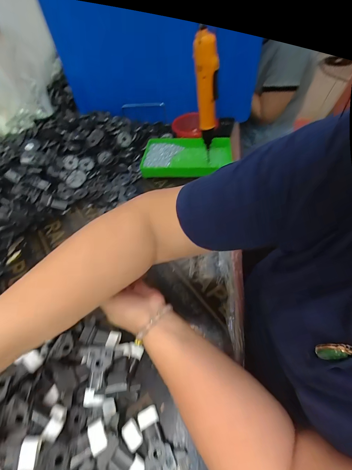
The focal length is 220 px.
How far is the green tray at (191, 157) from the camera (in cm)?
64.5
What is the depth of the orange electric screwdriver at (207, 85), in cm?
46.2
